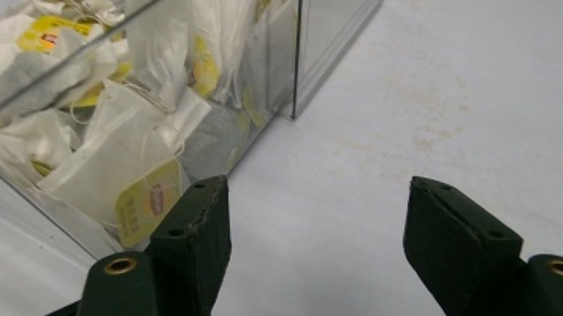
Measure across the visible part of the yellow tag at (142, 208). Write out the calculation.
Physical size ≈ 2.9 cm
Opposite edges: (120, 225), (179, 180)
Size in pixels = sqrt((179 - 120)^2 + (225 - 180)^2) = 74 px
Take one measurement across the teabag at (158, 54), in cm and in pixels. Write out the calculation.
Physical size ≈ 2.2 cm
Opposite edges: (130, 54), (186, 54)
Size in pixels = 186 - 130 = 56 px
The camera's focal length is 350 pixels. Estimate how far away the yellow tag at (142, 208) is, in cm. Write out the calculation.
Depth = focal length * physical size / size in pixels = 350 * 2.9 / 74 = 13.7 cm
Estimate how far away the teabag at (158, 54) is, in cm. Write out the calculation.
Depth = focal length * physical size / size in pixels = 350 * 2.2 / 56 = 13.8 cm
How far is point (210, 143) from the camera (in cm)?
15.5
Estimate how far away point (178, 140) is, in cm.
13.7
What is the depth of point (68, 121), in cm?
12.8
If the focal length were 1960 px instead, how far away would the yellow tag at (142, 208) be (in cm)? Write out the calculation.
Depth = focal length * physical size / size in pixels = 1960 * 2.9 / 74 = 76.8 cm
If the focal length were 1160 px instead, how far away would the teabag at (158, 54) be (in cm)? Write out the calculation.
Depth = focal length * physical size / size in pixels = 1160 * 2.2 / 56 = 45.6 cm
